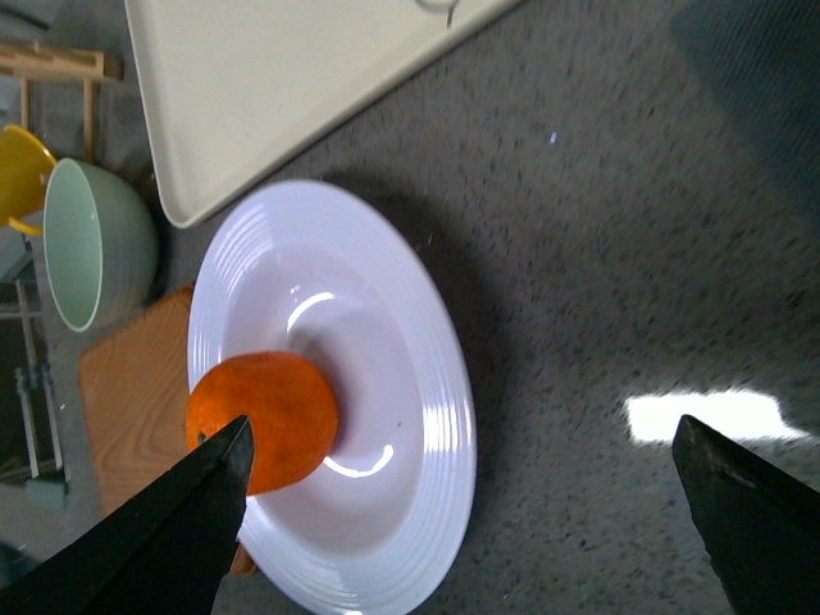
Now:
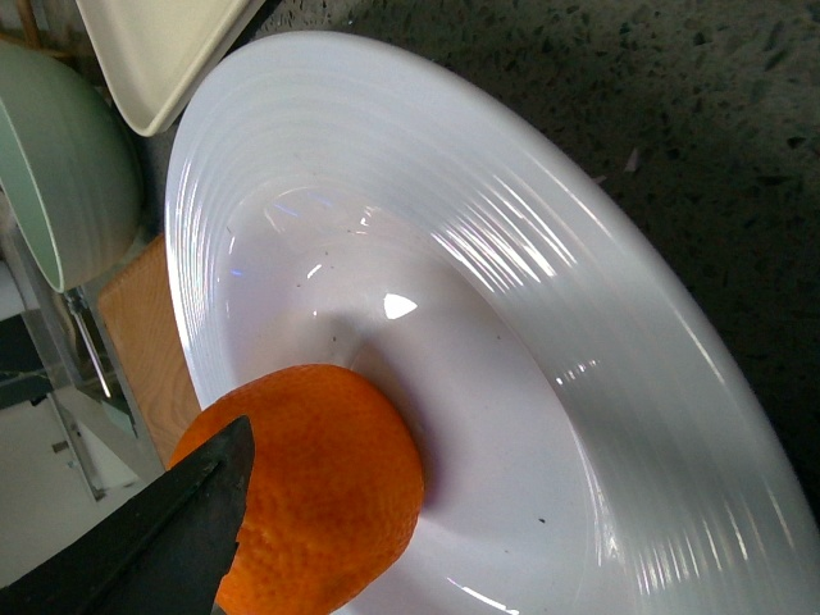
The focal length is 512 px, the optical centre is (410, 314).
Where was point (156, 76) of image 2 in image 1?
[198, 194]
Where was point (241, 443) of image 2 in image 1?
on the gripper
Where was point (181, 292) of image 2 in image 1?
[198, 315]
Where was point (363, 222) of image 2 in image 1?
[318, 267]
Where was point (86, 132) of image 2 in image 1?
[136, 223]
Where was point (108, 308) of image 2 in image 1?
[90, 364]
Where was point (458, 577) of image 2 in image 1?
[353, 480]
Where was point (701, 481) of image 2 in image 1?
on the gripper
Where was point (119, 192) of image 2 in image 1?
[146, 264]
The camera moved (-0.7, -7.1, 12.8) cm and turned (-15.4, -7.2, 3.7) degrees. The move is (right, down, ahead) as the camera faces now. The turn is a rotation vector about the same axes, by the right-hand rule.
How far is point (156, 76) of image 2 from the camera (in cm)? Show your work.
In image 1: (198, 194)
Lens distortion: small
With the camera's turn undone = (198, 194) rotated by (15.4, 7.2, -3.7) degrees = (241, 58)
Shift in x = 241 - 156 = 85 px
Pixels from centre = 241 - 410 = -169 px
Depth = (focal length * move right - pixels from centre * move ahead) / shift = (512 * (-0.7) - (-169) * 12.8) / 85 = (-358.4 - (-2163.2)) / 85 = 1804.8 / 85 = 21.2 cm
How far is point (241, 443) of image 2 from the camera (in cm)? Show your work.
In image 1: it moves with the camera, so can't triangulate
Depth ≈ 9.5 cm
